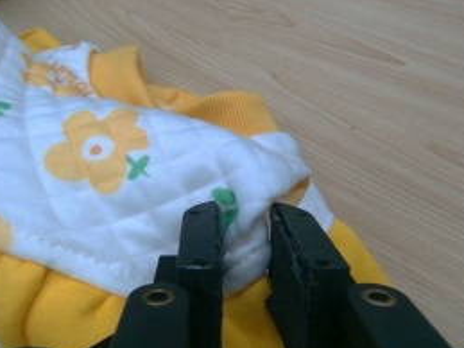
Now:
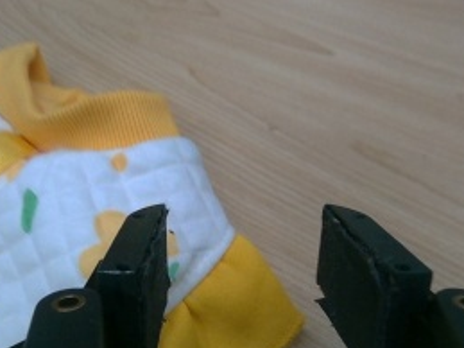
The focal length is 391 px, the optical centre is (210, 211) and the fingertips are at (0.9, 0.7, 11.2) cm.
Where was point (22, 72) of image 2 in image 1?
[134, 72]
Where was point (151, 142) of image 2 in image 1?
[258, 136]
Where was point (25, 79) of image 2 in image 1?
[138, 78]
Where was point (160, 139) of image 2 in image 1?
[265, 133]
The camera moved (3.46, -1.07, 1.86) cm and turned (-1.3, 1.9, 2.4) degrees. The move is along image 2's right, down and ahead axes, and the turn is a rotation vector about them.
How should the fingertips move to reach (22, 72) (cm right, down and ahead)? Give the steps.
In image 1: (134, 72)
Lens distortion: small
Corrected for the turn = (134, 72) rotated by (1.3, -1.9, -2.4) degrees = (114, 65)
Disparity in x = 114 - 22 = 92 px
Pixels from centre = 114 - 210 = -96 px
Depth = (focal length * move right - pixels from centre * move ahead) / disparity = (391 * 3.46 - (-96) * 1.86) / 92 = (1352.86 - (-178.56)) / 92 = 1531.42 / 92 = 16.6 cm
Right of the camera = (x - centre x) * depth / focal length = (22 - 210) * 16.6 / 391 = -8.0 cm
Down from the camera = (y - centre y) * depth / focal length = (72 - 211) * 16.6 / 391 = -5.9 cm
From the fingertips = (right, down, depth) - fingertips = (-8.0, -5.9, 16.6) - (0.9, 0.7, 11.2) = (-8.9, -6.6, 5.4) cm
If I closed now, would that point be between the fingertips? no
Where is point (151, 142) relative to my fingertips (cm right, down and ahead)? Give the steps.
In image 1: (258, 136)
Lens distortion: small
Corrected for the turn = (258, 136) rotated by (1.3, -1.9, -2.4) degrees = (242, 125)
Disparity in x = 242 - 151 = 91 px
Pixels from centre = 242 - 210 = 32 px
Depth = (focal length * move right - pixels from centre * move ahead) / disparity = (391 * 3.46 - 32 * 1.86) / 91 = (1352.86 - 59.52) / 91 = 1293.34 / 91 = 14.2 cm
Right of the camera = (x - centre x) * depth / focal length = (151 - 210) * 14.2 / 391 = -2.1 cm
Down from the camera = (y - centre y) * depth / focal length = (142 - 211) * 14.2 / 391 = -2.5 cm
From the fingertips = (right, down, depth) - fingertips = (-2.1, -2.5, 14.2) - (0.9, 0.7, 11.2) = (-3.0, -3.2, 3.0) cm
If I closed now, would that point be between the fingertips? no
